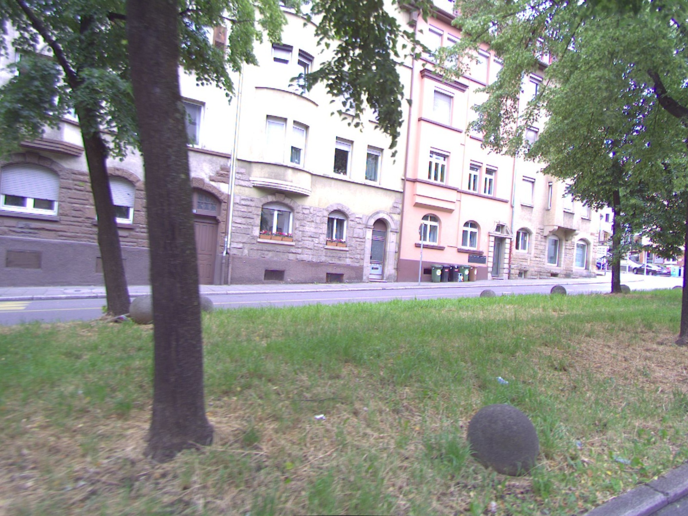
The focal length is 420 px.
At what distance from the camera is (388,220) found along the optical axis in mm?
22100

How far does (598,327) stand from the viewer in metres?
7.44

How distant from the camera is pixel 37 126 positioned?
6.80m

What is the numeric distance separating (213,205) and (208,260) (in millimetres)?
2253

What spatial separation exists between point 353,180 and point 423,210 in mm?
4951

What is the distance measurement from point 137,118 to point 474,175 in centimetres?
2504

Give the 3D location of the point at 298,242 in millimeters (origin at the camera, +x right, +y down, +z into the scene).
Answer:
(-2104, -700, 19511)

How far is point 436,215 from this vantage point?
2395cm

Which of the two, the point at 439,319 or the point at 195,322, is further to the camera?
the point at 439,319

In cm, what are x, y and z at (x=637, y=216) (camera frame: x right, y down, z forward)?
(895, -120, 1285)

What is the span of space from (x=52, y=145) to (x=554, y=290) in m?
17.3

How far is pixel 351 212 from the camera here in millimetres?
20946

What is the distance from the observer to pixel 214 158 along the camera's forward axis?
17.5 metres

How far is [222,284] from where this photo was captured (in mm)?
16350

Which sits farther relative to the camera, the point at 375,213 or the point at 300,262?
the point at 375,213

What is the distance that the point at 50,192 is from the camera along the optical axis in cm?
1490

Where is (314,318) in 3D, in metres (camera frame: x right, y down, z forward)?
(-0.48, 0.95, 6.95)

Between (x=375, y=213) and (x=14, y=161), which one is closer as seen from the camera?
(x=14, y=161)

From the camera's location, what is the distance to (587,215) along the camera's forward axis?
3151 centimetres

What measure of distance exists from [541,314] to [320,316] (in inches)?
170

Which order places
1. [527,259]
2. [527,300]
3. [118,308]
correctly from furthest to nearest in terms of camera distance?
[527,259] > [527,300] > [118,308]

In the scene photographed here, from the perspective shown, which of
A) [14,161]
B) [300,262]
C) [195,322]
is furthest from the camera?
[300,262]

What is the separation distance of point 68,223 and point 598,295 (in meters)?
17.5
